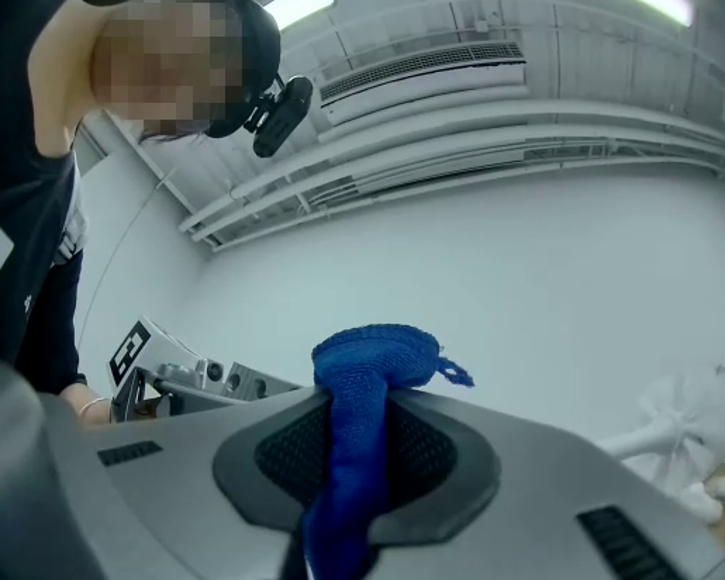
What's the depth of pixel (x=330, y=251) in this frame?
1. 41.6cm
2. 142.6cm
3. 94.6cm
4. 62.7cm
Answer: 2.
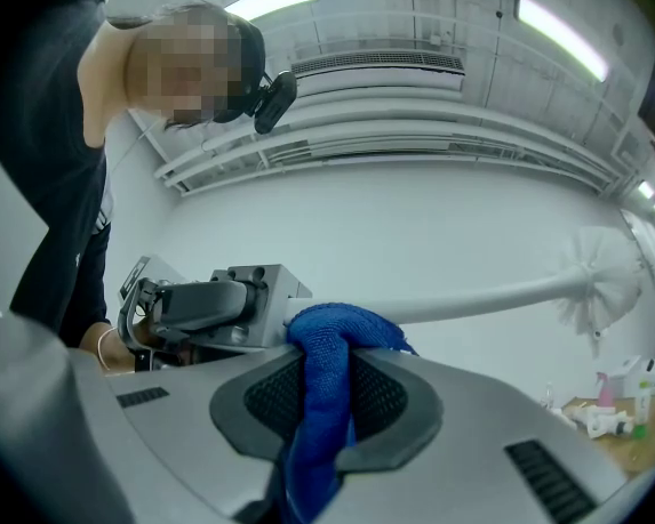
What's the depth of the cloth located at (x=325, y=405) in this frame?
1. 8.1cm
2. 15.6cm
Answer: 1.
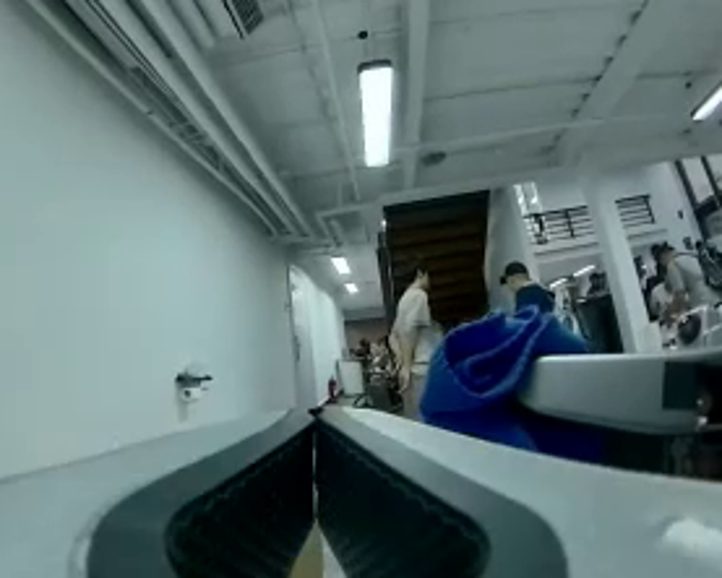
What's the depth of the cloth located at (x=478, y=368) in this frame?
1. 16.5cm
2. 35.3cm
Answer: 1.
